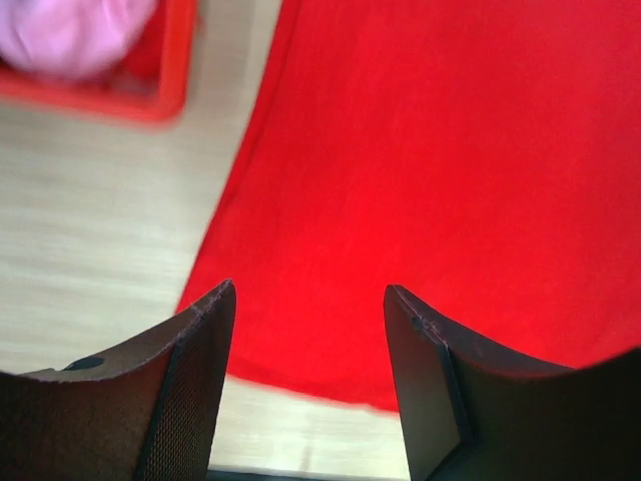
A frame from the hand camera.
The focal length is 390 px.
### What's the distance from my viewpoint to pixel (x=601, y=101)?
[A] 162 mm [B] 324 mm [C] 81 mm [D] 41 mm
[B] 324 mm

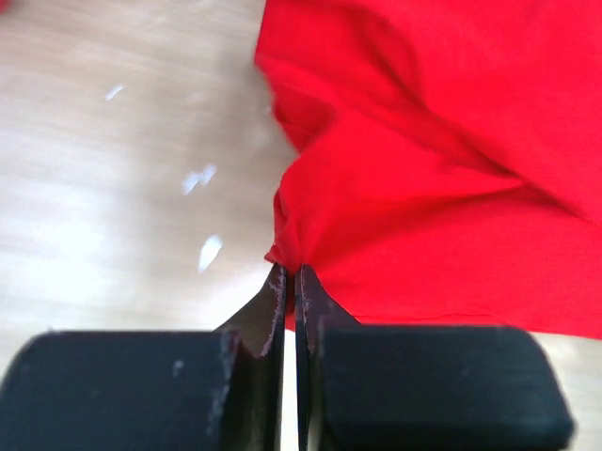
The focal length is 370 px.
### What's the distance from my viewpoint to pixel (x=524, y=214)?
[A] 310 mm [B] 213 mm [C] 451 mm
[B] 213 mm

